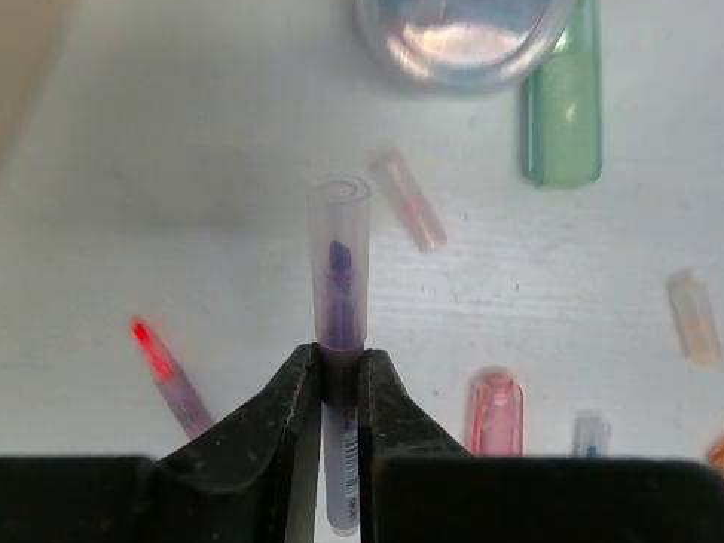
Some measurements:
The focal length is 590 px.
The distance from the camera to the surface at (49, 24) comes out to 0.199 m.
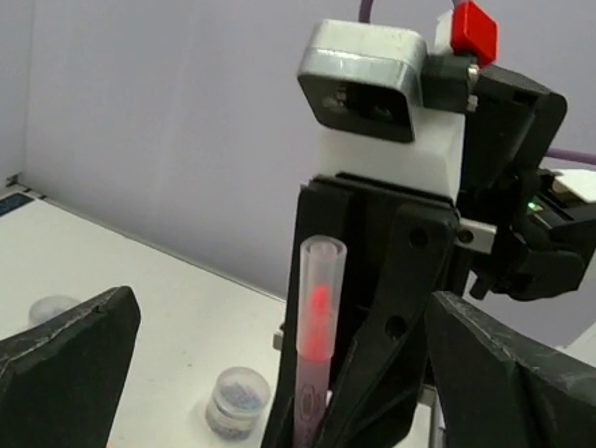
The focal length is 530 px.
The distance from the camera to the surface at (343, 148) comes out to 0.217 m.
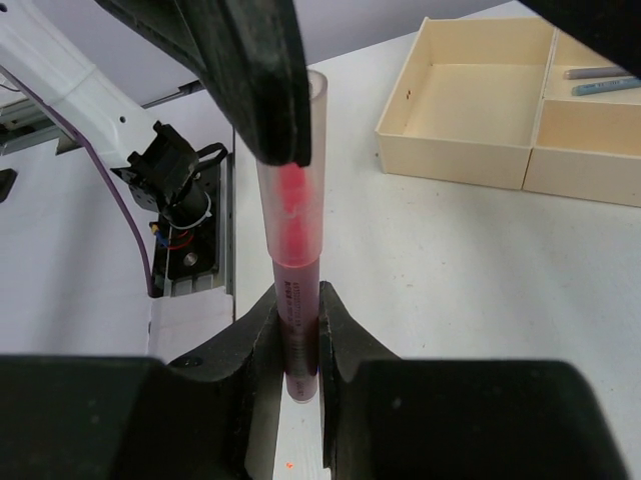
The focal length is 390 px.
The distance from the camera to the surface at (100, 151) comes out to 0.413 m.
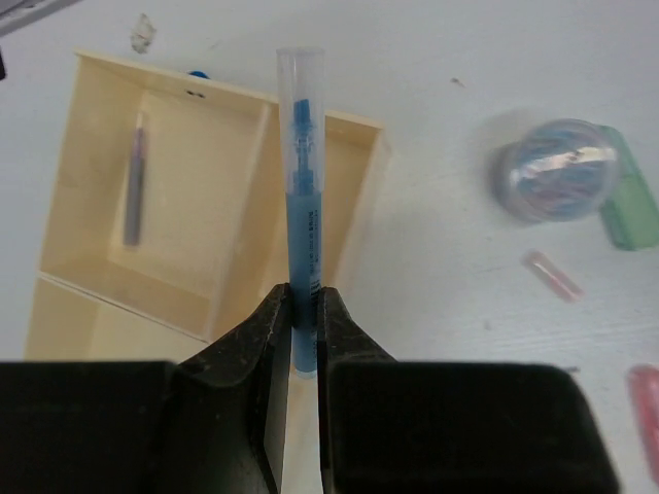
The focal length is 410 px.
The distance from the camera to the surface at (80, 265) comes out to 0.331 m.
